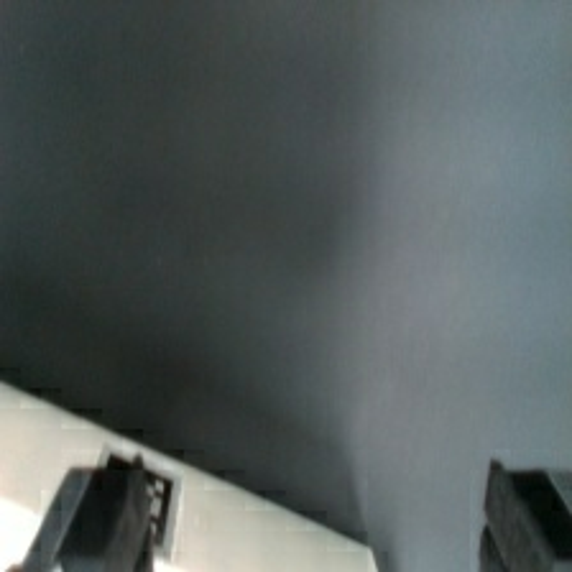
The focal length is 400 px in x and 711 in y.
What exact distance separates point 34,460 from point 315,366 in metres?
0.089

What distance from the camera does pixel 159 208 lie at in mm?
125

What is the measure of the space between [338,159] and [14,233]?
0.100 metres

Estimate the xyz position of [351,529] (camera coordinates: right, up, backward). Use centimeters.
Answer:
(2.2, -5.1, -14.9)

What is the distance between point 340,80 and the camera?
0.126m

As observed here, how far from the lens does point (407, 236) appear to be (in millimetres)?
136

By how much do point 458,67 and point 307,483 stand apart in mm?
94

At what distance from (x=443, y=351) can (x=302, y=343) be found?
0.051 metres

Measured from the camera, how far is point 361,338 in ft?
0.453

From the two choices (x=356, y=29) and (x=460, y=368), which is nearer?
(x=356, y=29)

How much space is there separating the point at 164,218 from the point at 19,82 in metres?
0.045

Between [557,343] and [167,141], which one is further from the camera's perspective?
[557,343]

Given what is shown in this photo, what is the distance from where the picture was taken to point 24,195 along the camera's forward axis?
120mm

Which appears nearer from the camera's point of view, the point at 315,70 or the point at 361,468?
the point at 315,70

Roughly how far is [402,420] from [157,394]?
0.279ft

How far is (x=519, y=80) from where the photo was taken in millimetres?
133

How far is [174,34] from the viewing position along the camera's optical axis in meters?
0.118

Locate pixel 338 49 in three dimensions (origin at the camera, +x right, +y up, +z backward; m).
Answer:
(0.015, 0.040, -0.124)

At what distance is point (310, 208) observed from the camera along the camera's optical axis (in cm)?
13.0

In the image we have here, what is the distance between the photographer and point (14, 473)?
0.121 meters

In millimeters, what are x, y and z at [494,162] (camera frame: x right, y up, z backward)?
(68, 23, -136)
